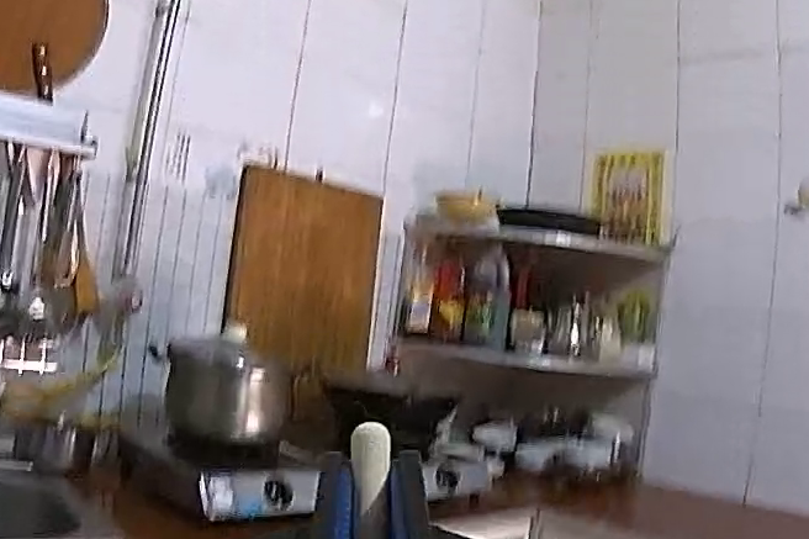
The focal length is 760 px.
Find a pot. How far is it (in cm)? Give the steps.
Position in the image: (228, 391)
Endpoints: (165, 402), (292, 374)
Size in the image = sqrt((292 - 165)**2 + (402 - 374)**2) = 130 px
Actual size ~ 23.6 cm
Depth = focal length * actual size / size in the image = 760 * 23.6 / 130 = 138.0 cm
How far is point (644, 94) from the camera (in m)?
2.149
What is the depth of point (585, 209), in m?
2.278
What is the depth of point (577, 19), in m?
2.362
